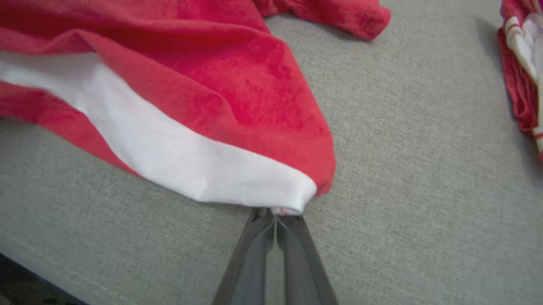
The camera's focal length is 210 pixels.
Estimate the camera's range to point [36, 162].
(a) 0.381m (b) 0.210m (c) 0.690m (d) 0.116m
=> d
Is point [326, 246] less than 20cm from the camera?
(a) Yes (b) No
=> a
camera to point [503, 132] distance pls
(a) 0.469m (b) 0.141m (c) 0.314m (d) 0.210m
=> b
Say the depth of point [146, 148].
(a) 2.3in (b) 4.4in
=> b
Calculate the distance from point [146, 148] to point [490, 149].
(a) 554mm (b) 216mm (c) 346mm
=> b
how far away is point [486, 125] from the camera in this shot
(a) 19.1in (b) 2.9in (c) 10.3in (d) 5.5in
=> d
